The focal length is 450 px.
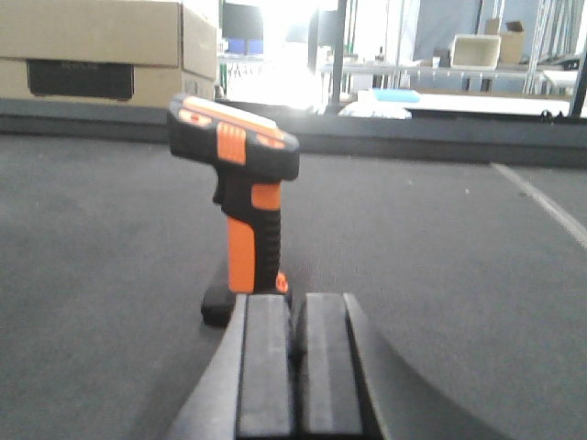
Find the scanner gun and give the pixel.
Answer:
(243, 196)

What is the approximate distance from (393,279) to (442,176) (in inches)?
16.78

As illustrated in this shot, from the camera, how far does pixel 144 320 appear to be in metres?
0.394

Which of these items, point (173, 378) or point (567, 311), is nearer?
point (173, 378)

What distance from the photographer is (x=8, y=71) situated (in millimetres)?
1024

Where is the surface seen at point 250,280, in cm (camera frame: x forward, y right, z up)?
(37.9, -3.6, -6.3)

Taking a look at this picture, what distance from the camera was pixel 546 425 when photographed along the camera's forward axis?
296mm

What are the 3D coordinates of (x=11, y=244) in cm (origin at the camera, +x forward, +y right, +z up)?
(52.7, -32.6, -4.6)

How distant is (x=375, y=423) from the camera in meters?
0.072

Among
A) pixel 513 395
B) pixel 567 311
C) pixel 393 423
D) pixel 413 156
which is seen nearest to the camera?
pixel 393 423

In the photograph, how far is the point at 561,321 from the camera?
41.0 centimetres

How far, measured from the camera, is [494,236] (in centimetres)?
58.7

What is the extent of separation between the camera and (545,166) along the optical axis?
92.8cm

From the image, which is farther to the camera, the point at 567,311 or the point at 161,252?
the point at 161,252

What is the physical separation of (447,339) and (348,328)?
0.315 m

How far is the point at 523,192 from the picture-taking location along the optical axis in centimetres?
76.7

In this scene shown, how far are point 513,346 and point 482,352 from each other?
0.030m

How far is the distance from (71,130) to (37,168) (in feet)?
0.850
